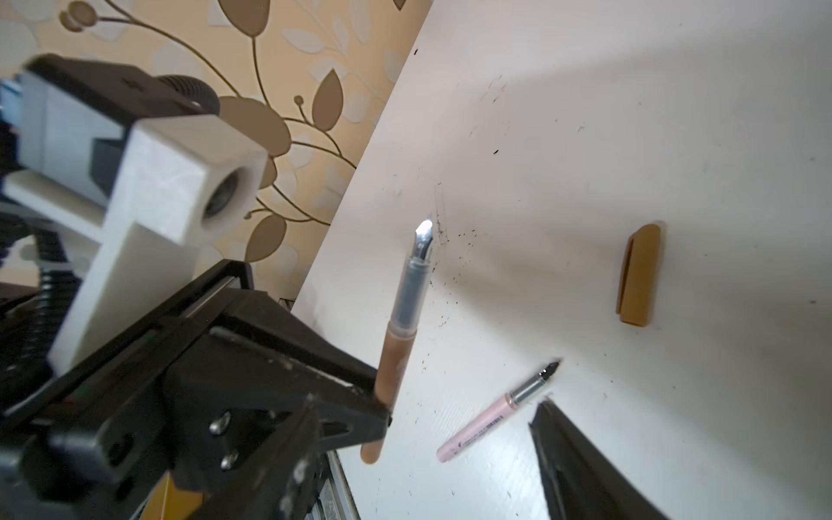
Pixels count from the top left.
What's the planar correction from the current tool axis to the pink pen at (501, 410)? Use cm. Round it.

5 right, 10 down

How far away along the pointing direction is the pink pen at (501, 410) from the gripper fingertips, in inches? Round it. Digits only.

3

